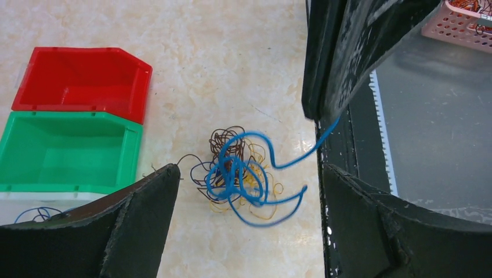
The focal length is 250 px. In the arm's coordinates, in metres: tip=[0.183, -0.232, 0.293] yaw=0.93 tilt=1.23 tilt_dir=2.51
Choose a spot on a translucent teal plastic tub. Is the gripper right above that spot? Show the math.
Translucent teal plastic tub: at (69, 150)
Going straight down, the gripper lands at: (256, 211)
Offset right in the picture ≈ -0.326 m
Offset up in the picture ≈ 0.099 m
Picture right, in the arm's axes = (cos(yaw), sin(yaw)) = (cos(0.93), sin(0.93)) = (0.598, 0.802)
Picture up, in the arm's axes = (-sin(yaw), cos(yaw)) = (-0.802, 0.598)
Move = offset right * picture right + offset up * picture up = -0.326 * (0.598, 0.802) + 0.099 * (-0.802, 0.598) = (-0.274, -0.202) m
Target = tip + move = (0.183, -0.232) + (-0.274, -0.202) = (-0.091, -0.434) m
Length of the move = sqrt((-0.274)^2 + (-0.202)^2) = 0.340 m
Lined up (within 0.02 m)? 0.340 >= 0.02, so no
